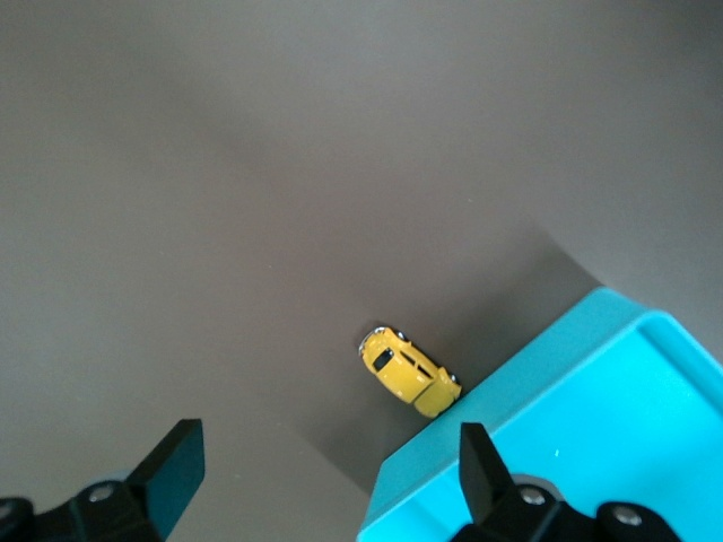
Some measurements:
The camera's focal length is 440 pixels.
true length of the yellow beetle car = 0.106 m
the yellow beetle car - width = 0.047 m
